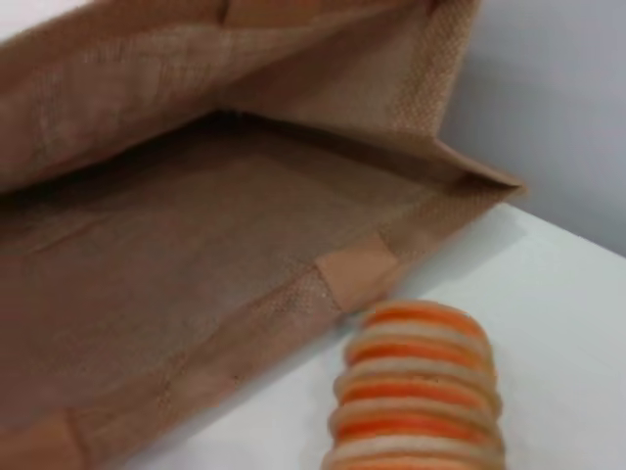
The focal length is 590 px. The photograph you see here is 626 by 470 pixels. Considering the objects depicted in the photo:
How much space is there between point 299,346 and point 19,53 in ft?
0.470

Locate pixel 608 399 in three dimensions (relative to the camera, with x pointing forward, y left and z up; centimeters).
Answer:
(22.3, -10.8, -6.1)

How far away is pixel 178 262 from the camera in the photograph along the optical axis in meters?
0.270

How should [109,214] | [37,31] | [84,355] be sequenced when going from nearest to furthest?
[37,31] < [84,355] < [109,214]

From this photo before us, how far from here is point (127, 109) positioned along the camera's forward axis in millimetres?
252

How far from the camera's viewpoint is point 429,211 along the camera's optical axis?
28.6 centimetres

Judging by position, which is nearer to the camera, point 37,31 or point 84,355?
point 37,31

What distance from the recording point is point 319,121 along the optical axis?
11.26 inches

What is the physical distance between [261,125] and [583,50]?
0.178m

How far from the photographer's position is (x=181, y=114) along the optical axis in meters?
0.313

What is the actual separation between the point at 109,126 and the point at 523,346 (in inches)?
7.84

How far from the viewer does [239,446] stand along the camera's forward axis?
0.207m

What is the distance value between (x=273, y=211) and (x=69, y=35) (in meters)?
0.128

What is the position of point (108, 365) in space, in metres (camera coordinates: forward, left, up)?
(0.229, 0.081, -0.050)

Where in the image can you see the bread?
(417,392)

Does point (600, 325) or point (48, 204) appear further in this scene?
point (48, 204)

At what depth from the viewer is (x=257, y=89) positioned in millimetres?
304

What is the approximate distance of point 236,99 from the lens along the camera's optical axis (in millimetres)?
317
